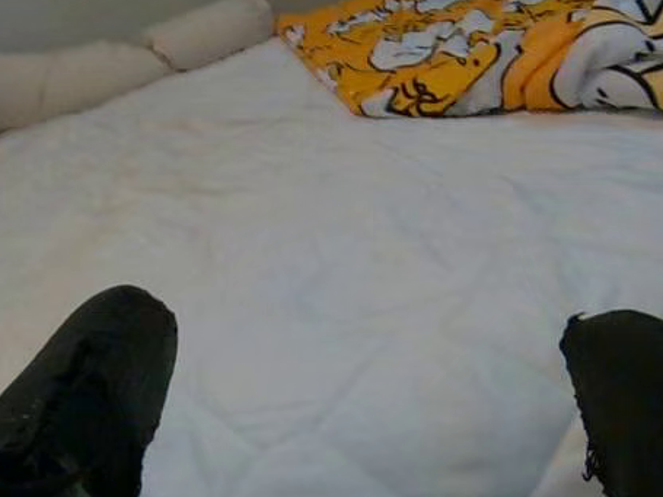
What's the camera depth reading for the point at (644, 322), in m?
0.089 m
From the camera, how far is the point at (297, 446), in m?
0.349 m
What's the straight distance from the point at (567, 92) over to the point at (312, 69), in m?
0.504 m
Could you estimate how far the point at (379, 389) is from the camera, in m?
0.364 m
